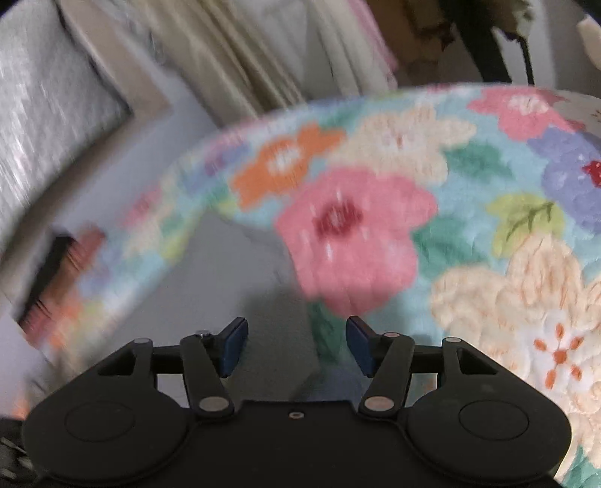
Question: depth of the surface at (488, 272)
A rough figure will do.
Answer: 14 centimetres

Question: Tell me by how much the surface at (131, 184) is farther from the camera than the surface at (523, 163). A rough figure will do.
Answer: 79 centimetres

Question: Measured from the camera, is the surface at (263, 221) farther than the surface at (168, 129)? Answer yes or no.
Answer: no

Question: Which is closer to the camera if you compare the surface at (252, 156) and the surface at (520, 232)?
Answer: the surface at (520, 232)

